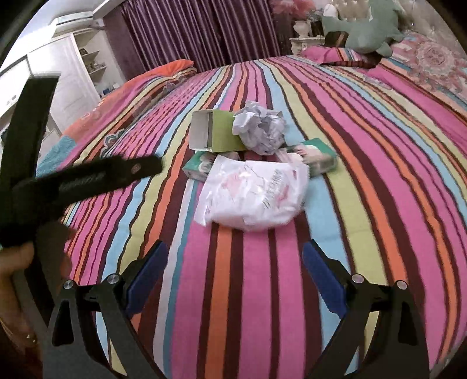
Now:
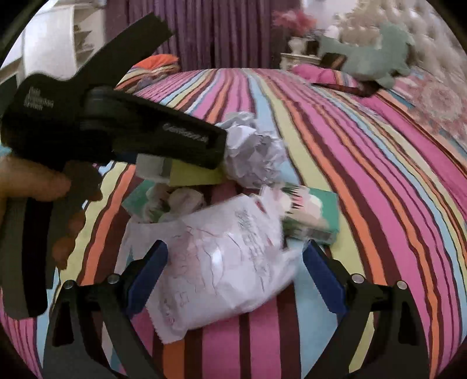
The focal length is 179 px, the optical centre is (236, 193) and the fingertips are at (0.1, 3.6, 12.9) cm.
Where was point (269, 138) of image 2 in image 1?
[269, 118]
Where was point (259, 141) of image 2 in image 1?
[261, 121]
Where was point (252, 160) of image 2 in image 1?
[257, 134]
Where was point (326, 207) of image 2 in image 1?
[321, 148]
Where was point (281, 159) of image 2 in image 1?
[279, 130]
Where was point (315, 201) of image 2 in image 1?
[312, 147]
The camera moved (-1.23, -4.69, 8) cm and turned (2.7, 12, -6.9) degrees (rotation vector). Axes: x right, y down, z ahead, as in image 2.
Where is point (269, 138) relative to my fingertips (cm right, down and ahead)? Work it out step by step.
In image 1: (269, 118)
Lens distortion: too large to triangulate
Estimated depth ≈ 15.1 cm
Right of the camera ≈ 3.0 cm
Down from the camera ≈ -4.9 cm
Offset = (right, down, depth) − fingertips = (3.0, -4.9, 15.1) − (0.1, 3.6, 12.9) = (2.9, -8.5, 2.2) cm
Between the fingers? no
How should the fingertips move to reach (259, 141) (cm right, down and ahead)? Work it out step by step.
In image 1: (261, 121)
Lens distortion: too large to triangulate
Estimated depth ≈ 14.9 cm
Right of the camera ≈ 2.0 cm
Down from the camera ≈ -4.5 cm
Offset = (right, down, depth) − fingertips = (2.0, -4.5, 14.9) − (0.1, 3.6, 12.9) = (1.9, -8.1, 2.0) cm
Between the fingers? no
